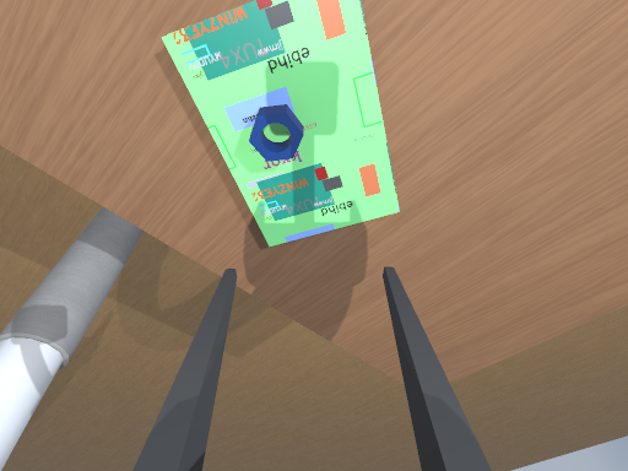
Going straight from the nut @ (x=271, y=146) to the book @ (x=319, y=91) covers two inches.
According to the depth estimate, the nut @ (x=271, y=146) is eleven inches from the camera.
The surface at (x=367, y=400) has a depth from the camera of one hundred two inches.
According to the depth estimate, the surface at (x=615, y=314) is eighty inches from the camera.
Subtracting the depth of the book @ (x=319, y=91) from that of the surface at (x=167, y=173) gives two inches.
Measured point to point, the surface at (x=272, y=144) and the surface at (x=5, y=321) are ninety-two inches apart.
